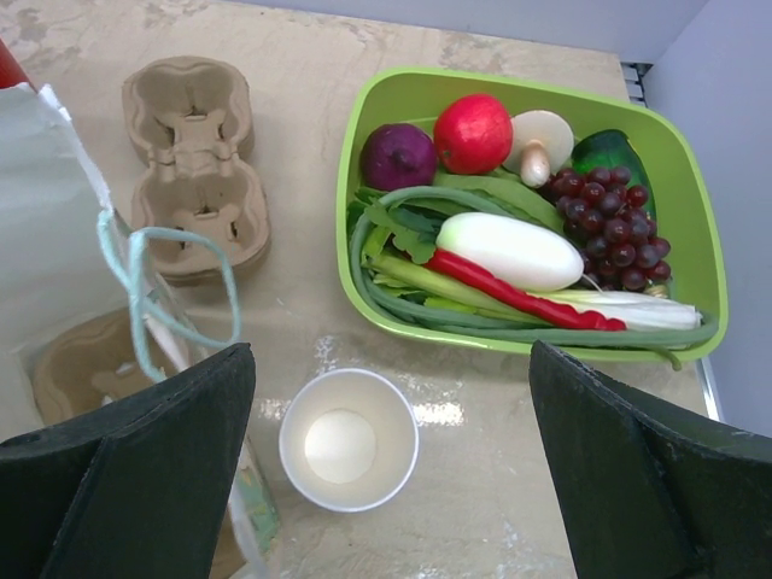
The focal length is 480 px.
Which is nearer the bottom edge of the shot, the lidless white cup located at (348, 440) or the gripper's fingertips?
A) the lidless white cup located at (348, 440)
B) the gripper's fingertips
A)
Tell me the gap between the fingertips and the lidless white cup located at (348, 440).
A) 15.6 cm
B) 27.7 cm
B)
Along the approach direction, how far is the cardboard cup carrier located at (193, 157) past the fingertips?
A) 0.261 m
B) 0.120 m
A)
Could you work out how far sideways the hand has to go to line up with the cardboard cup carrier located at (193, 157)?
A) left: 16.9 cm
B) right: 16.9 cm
A)
